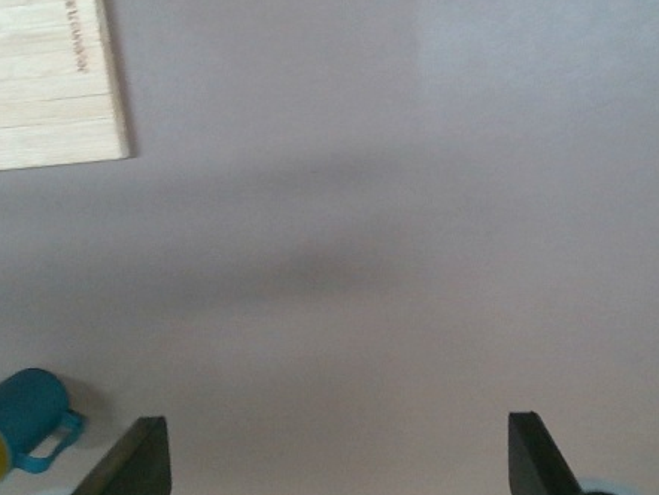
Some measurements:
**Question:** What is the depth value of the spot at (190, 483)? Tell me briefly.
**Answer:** Around 26.6 inches.

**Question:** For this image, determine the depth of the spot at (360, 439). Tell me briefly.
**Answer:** The depth is 24.4 inches.

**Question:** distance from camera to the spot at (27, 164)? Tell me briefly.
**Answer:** Somewhere near 23.4 inches.

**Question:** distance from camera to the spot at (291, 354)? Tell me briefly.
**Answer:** Close to 24.0 inches.

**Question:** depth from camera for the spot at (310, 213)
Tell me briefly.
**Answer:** It's 22.3 inches away.

